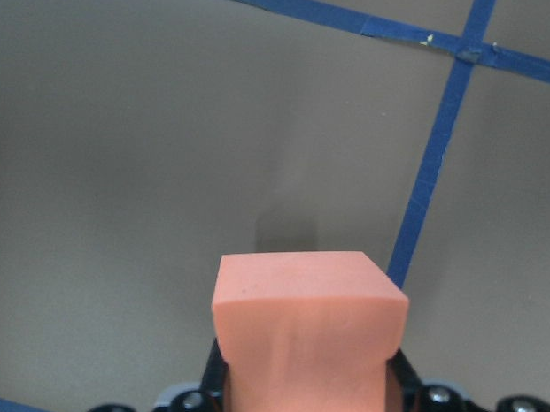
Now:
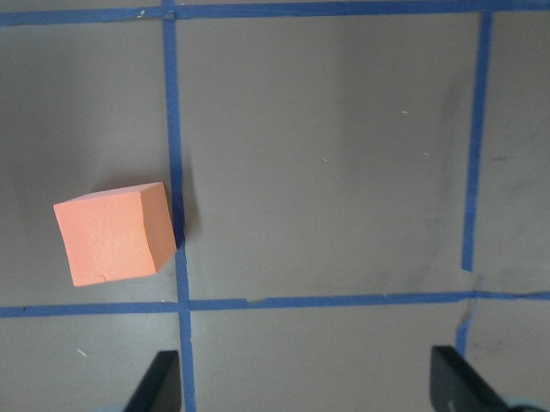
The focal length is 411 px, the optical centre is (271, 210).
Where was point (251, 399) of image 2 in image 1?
out of view
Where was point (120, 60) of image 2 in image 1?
[366, 100]
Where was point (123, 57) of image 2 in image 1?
[372, 96]
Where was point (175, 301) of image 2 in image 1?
out of view
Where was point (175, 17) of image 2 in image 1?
[478, 60]
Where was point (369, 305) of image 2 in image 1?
out of view
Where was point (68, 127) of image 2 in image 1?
[246, 177]
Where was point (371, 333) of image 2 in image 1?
out of view
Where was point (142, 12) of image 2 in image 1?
[428, 38]
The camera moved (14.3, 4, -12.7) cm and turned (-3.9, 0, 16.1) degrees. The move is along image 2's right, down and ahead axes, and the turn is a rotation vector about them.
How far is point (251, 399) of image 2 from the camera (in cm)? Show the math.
Match in image 1: out of view, so can't triangulate
Depth: about 37.7 cm
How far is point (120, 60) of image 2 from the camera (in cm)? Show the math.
Match in image 1: (366, 100)
Lens distortion: small
Without the rotation = (366, 100) rotated by (3.9, 0, -16.1) degrees = (329, 47)
Shift in x = 329 - 120 = 209 px
Pixels from centre = 329 - 271 = 58 px
Depth = (focal length * move right - pixels from centre * move ahead) / shift = (411 * 14.3 - 58 * (-12.7)) / 209 = (5877.3 - (-736.6)) / 209 = 6613.9 / 209 = 31.6 cm
